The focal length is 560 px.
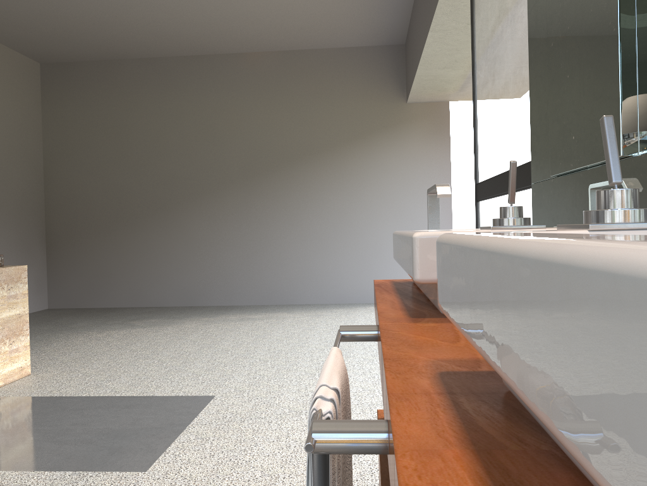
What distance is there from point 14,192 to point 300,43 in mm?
3628

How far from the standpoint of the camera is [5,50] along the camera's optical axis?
6.20 meters

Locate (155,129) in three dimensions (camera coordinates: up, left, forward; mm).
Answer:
(1298, 2028, 6747)

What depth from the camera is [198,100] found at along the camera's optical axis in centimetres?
670

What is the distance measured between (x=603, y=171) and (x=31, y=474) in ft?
6.98

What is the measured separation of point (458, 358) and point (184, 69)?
263 inches

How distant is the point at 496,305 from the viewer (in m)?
0.33

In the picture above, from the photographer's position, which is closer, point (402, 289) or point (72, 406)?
point (402, 289)

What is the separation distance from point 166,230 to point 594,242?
270 inches

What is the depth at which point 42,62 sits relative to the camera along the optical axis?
6834 mm

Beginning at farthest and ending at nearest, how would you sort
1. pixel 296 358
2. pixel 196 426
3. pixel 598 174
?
pixel 296 358 → pixel 196 426 → pixel 598 174

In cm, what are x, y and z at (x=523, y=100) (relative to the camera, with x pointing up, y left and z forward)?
(88, -130, 364)

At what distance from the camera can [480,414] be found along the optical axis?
1.52 feet

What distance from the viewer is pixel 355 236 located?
658 centimetres

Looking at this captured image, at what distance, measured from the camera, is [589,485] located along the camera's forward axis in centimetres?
33

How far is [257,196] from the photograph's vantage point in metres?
6.66

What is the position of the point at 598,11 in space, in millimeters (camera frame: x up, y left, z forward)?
(442, -538, 1099)

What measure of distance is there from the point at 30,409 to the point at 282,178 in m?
4.23

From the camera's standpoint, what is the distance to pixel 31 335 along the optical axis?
500cm

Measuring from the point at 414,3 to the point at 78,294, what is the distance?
16.6 ft

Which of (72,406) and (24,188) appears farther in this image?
(24,188)

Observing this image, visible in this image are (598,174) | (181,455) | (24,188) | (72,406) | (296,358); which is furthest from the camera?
(24,188)
